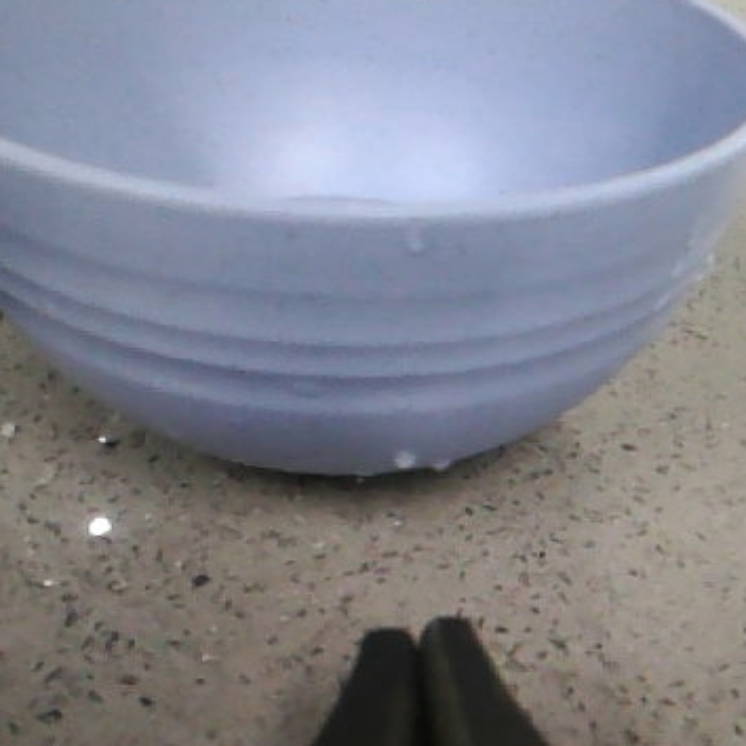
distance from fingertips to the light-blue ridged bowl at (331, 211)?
57 millimeters, roughly.
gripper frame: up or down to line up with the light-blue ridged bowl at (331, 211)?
Shift up.
